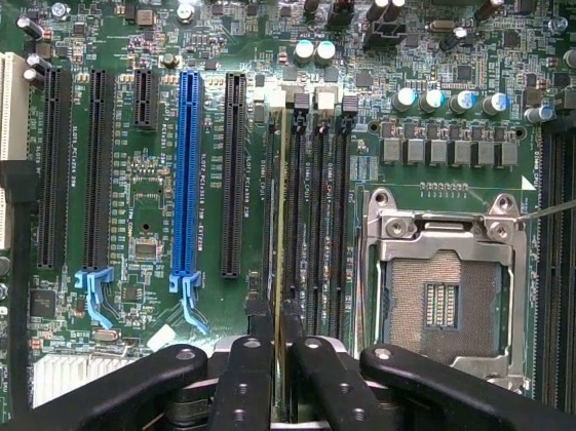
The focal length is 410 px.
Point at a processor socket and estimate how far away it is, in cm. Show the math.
Location: (449, 306)
Edges: (359, 284), (525, 292)
Span in the image = √((525 − 359)² + (292 − 284)²) = 166 px
True span ≈ 7.5 cm
Depth = focal length × true span ÷ span in the image = 410 × 7.5 ÷ 166 = 18.5 cm
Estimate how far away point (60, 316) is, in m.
0.186
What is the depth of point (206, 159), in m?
0.186
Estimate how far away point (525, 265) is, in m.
0.181
